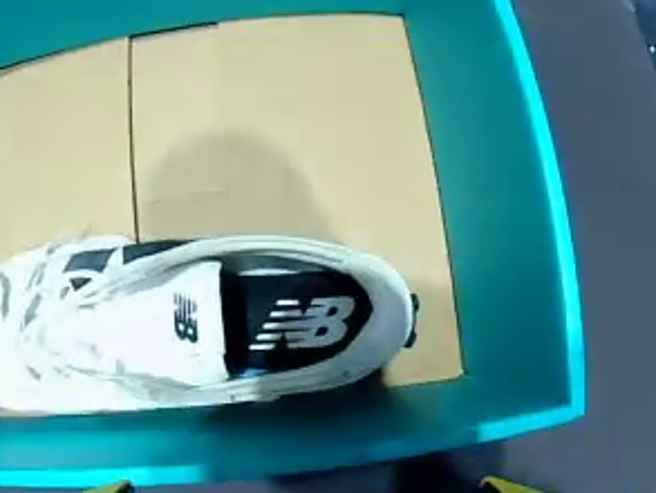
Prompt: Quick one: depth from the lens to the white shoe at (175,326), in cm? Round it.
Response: About 20cm

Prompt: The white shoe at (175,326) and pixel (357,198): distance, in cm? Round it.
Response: About 17cm

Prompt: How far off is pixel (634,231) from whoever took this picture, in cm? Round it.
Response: About 35cm

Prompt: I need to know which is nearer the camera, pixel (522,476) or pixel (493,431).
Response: Pixel (493,431)

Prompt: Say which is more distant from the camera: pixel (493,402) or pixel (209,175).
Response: Pixel (209,175)

